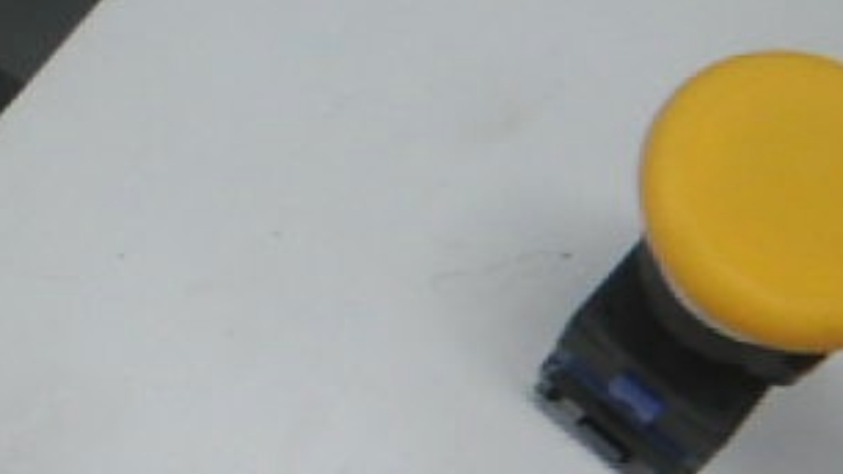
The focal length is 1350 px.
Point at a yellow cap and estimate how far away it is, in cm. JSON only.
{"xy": [789, 177], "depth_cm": 15.7}
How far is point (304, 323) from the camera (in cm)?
21.9
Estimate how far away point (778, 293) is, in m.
0.15
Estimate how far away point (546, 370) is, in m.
0.21
